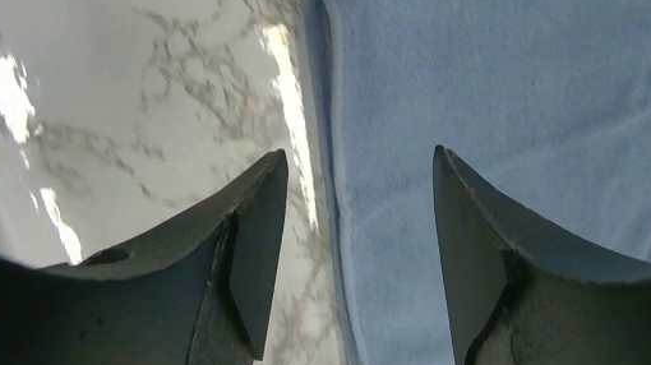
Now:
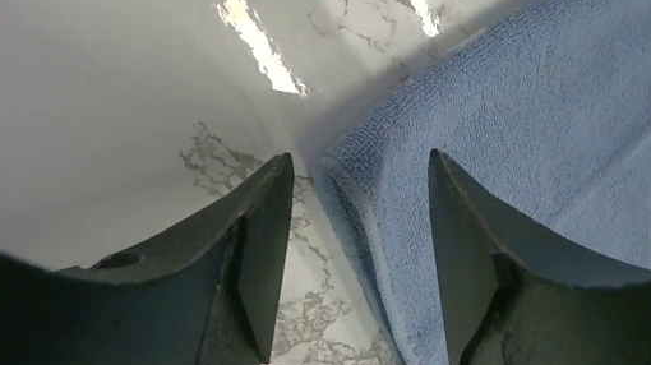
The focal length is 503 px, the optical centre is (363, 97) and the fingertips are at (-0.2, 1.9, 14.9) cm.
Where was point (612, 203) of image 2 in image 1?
[563, 175]
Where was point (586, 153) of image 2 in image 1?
[547, 113]
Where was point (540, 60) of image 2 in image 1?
out of view
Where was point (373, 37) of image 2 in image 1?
out of view
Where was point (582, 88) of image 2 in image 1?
[554, 49]
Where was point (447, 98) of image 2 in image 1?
out of view
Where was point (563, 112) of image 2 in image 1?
[532, 62]
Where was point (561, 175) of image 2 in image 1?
[518, 120]
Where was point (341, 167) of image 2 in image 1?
out of view
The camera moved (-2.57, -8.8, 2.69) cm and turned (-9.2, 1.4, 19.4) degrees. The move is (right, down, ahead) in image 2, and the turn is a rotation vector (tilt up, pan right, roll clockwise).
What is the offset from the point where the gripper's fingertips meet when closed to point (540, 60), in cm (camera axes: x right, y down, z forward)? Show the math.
In image 1: out of view, so can't triangulate
Depth ≈ 20.6 cm
Right of the camera = (x − centre x) × depth ÷ focal length = (540 − 363) × 20.6 ÷ 503 = 7.2 cm
Down from the camera = (y − centre y) × depth ÷ focal length = (60 − 97) × 20.6 ÷ 503 = -1.5 cm
From the fingertips = (right, down, depth) − fingertips = (7.2, -1.5, 20.6) − (-0.2, 1.9, 14.9) = (7.4, -3.4, 5.7) cm
Is that point where the fingertips would close? no
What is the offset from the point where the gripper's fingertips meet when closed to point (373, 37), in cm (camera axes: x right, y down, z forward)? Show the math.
In image 1: out of view, so can't triangulate
Depth ≈ 16.9 cm
Right of the camera = (x − centre x) × depth ÷ focal length = (373 − 363) × 16.9 ÷ 503 = 0.3 cm
Down from the camera = (y − centre y) × depth ÷ focal length = (37 − 97) × 16.9 ÷ 503 = -2.0 cm
From the fingertips = (right, down, depth) − fingertips = (0.3, -2.0, 16.9) − (-0.2, 1.9, 14.9) = (0.5, -3.9, 2.0) cm
Is that point where the fingertips would close? no
